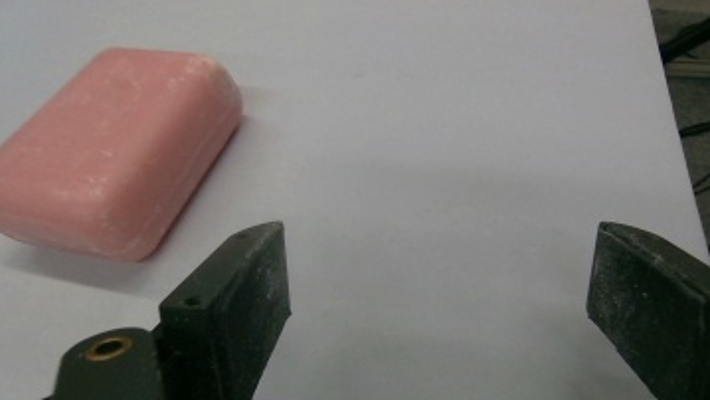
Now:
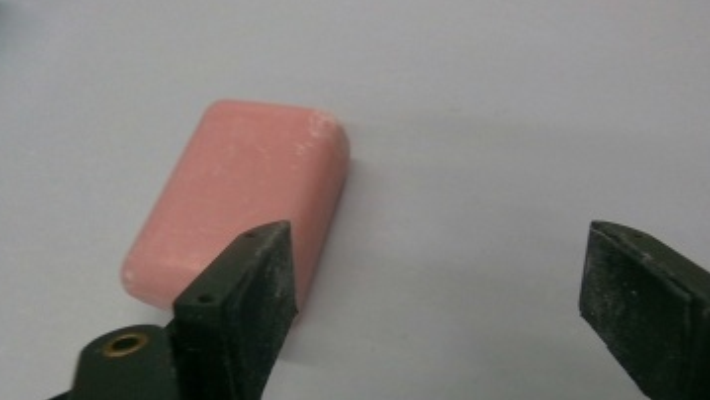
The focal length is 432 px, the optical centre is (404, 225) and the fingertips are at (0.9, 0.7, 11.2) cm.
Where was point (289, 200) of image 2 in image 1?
[151, 125]
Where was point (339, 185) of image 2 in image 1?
[226, 133]
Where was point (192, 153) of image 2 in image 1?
[69, 87]
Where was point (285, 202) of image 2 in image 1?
[145, 127]
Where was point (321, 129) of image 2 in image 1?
[198, 68]
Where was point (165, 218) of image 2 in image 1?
[24, 140]
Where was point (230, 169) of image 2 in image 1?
[99, 98]
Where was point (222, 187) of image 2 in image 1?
[88, 113]
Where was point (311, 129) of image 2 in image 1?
[187, 67]
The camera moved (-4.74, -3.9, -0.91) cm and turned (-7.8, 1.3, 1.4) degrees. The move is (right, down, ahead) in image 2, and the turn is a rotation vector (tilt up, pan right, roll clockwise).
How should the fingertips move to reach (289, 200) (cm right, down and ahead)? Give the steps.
In image 1: (151, 125)
Lens distortion: small
Corrected for the turn = (151, 125) rotated by (7.8, -1.3, -1.4) degrees = (123, 66)
Shift in x = 123 - 289 = -166 px
Pixels from centre = 123 - 404 = -281 px
Depth = (focal length · move right - pixels from centre · move ahead) / shift = (432 · (-4.74) - (-281) · (-0.91)) / (-166) = (-2047.68 - 255.71) / (-166) = -2303.39 / (-166) = 13.9 cm
Right of the camera = (x - centre x) · depth / focal length = (289 - 404) · 13.9 / 432 = -3.7 cm
Down from the camera = (y - centre y) · depth / focal length = (200 - 225) · 13.9 / 432 = -0.8 cm
Offset = (right, down, depth) - fingertips = (-3.7, -0.8, 13.9) - (0.9, 0.7, 11.2) = (-4.6, -1.5, 2.7) cm
Is that point where the fingertips would close? no
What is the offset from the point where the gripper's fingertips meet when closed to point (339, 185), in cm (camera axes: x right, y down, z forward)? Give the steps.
In image 1: (226, 133)
Lens distortion: small
Corrected for the turn = (226, 133) rotated by (7.8, -1.3, -1.4) degrees = (204, 73)
Shift in x = 204 - 339 = -135 px
Pixels from centre = 204 - 404 = -200 px
Depth = (focal length · move right - pixels from centre · move ahead) / shift = (432 · (-4.74) - (-200) · (-0.91)) / (-135) = (-2047.68 - 182) / (-135) = -2229.68 / (-135) = 16.5 cm
Right of the camera = (x - centre x) · depth / focal length = (339 - 404) · 16.5 / 432 = -2.5 cm
Down from the camera = (y - centre y) · depth / focal length = (185 - 225) · 16.5 / 432 = -1.5 cm
Offset = (right, down, depth) - fingertips = (-2.5, -1.5, 16.5) - (0.9, 0.7, 11.2) = (-3.4, -2.2, 5.3) cm
Is that point where the fingertips would close? no
